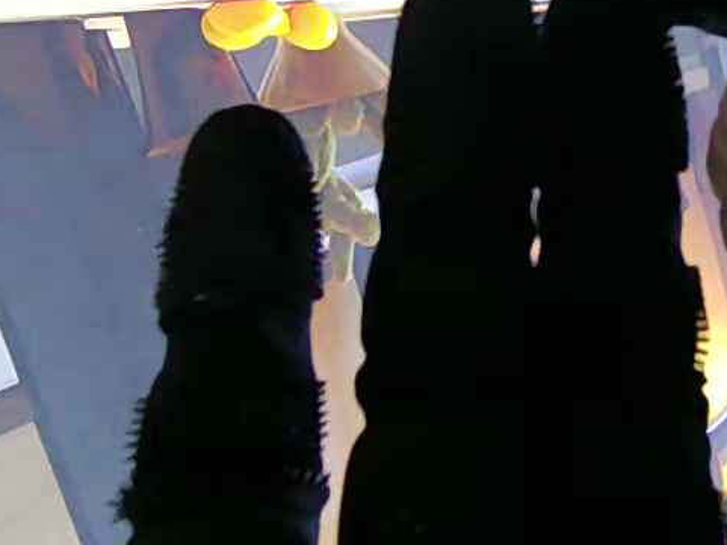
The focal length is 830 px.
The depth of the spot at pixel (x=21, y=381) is 393 millimeters.
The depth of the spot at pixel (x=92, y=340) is 412 millimeters.
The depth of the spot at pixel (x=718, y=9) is 97 millimeters.
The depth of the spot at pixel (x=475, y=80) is 99 millimeters.
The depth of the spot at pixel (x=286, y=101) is 497 millimeters.
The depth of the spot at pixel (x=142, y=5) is 441 millimeters.
